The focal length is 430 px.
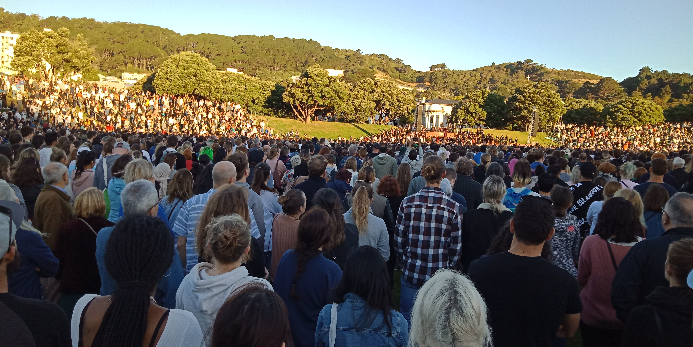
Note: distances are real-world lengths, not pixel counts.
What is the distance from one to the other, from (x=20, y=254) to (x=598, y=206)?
5454 millimetres

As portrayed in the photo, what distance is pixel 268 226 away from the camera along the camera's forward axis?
4586 millimetres

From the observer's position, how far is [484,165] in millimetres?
8328

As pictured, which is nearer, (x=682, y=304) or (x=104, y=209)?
(x=682, y=304)

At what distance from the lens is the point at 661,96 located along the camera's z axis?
242 feet

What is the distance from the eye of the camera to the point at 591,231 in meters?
4.46

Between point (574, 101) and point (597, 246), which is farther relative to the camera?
point (574, 101)

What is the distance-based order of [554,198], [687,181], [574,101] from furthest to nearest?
[574,101], [687,181], [554,198]

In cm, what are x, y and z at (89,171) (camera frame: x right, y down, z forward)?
(-349, -3, 578)

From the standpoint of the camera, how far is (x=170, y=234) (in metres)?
2.04

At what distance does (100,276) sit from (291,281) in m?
1.40

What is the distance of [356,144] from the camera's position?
11438mm

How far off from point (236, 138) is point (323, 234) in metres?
11.6

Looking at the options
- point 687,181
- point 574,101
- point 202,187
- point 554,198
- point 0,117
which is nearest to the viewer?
point 554,198

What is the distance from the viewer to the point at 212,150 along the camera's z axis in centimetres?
895

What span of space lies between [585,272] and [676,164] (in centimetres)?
709

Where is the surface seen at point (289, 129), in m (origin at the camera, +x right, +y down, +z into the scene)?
(-5.59, -4.32, 41.78)

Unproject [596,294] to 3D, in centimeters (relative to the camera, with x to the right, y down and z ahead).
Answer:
(188, 90, 320)

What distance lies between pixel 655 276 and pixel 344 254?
2168mm

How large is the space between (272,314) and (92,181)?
525cm

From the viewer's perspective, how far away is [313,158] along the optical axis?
548 cm

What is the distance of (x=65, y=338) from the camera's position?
1.78 meters

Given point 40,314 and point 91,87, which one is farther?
point 91,87
